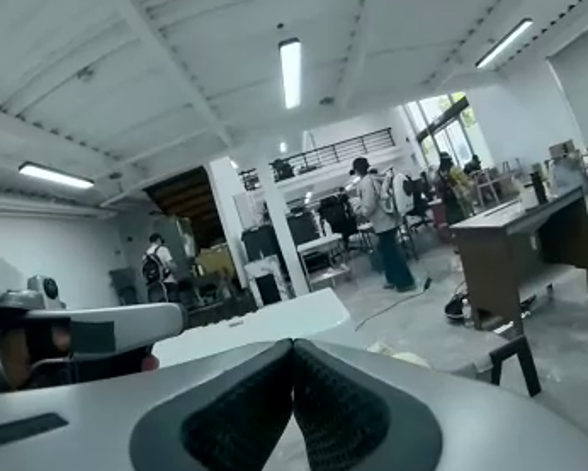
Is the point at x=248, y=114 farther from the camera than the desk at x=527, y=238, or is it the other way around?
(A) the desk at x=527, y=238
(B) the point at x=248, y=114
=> (B)
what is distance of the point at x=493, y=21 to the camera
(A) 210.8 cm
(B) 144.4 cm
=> (A)
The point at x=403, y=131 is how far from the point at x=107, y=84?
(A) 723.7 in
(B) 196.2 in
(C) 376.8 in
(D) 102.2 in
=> (B)
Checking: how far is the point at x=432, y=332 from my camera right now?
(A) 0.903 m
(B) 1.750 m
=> (B)
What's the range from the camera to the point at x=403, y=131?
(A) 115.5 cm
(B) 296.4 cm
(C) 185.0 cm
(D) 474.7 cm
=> (D)
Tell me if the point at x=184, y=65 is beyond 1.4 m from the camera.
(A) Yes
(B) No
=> (A)
